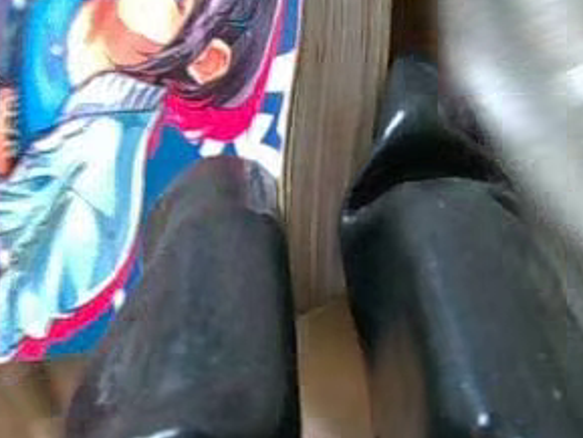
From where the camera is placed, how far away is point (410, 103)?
8.7cm

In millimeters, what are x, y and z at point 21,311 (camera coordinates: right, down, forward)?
(-55, 19, 162)

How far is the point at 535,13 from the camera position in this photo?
3.34 inches

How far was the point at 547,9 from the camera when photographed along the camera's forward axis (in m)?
0.08

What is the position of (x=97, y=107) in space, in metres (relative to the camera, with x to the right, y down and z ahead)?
(-0.034, -0.019, 0.145)

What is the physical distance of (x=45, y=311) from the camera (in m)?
0.15

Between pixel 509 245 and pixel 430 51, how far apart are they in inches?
0.92

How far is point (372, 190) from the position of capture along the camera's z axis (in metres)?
0.09

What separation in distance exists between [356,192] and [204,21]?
1.82 inches

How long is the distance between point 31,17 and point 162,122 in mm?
47

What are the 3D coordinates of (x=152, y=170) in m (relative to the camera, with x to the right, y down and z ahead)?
(-0.022, -0.007, 0.131)

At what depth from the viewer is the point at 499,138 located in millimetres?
86

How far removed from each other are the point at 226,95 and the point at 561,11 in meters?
0.05

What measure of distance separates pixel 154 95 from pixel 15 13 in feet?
0.16

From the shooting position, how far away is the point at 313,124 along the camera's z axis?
0.09m

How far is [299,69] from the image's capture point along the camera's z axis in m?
0.09

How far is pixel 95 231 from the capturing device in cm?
14.4
